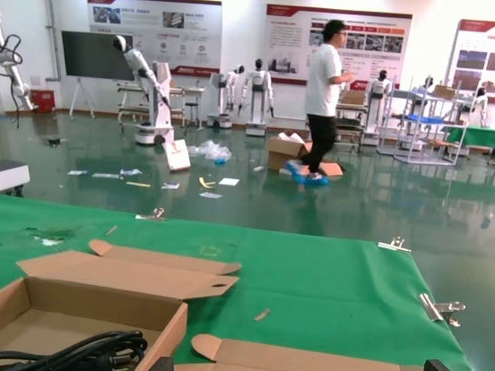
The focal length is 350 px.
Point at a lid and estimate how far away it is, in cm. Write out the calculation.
Position in the image: (70, 266)
Opposite edges: (26, 260), (226, 290)
Span in pixels = √((226 − 26)² + (290 − 260)²) = 202 px
Physical span ≈ 32.1 cm
Distance = focal length × physical span ÷ span in pixels = 350 × 32.1 ÷ 202 = 55.6 cm
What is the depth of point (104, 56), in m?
6.70
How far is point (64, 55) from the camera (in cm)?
670.2
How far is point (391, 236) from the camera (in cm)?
296.6
